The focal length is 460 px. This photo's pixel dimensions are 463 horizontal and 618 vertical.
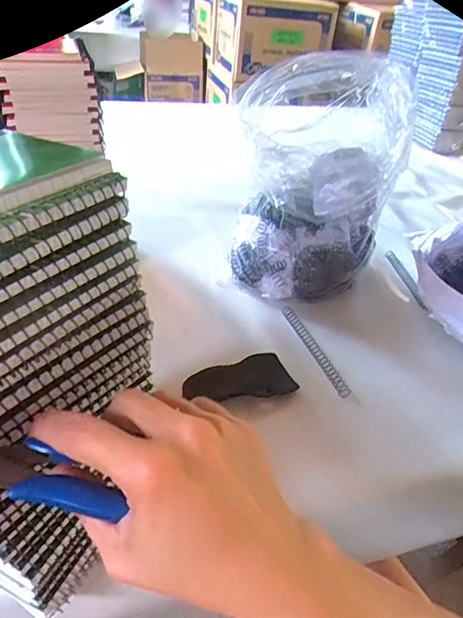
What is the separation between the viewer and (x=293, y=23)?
159.2 cm

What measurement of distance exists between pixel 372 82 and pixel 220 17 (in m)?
1.53

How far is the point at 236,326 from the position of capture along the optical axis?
1.927ft

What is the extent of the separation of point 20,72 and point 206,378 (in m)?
0.34

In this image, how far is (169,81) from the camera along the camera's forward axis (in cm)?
206.0

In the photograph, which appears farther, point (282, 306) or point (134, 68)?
point (134, 68)

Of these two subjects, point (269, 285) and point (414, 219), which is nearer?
point (269, 285)

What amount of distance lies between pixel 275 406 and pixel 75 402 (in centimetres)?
27.2

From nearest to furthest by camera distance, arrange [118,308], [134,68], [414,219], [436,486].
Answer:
1. [118,308]
2. [436,486]
3. [414,219]
4. [134,68]

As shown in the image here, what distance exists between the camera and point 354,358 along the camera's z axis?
534 millimetres

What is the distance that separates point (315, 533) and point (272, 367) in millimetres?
309

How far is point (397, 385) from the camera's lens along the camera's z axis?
1.686 ft

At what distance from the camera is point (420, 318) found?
22.64 inches

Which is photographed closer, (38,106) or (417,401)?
(38,106)

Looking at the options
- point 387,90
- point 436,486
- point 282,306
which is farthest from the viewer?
point 282,306

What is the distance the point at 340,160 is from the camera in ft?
1.70

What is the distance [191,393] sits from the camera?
1.577 ft

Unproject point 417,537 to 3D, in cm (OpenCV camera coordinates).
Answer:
(18.1, 22.2, 45.2)

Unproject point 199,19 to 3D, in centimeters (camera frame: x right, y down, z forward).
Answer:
(-13.6, -123.0, 197.3)

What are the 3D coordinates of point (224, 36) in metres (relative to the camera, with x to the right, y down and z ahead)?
(-0.025, -1.020, 1.738)

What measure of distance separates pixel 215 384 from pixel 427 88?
39.24 inches

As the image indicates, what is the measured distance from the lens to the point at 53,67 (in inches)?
17.30

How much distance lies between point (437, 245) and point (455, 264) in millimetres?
43
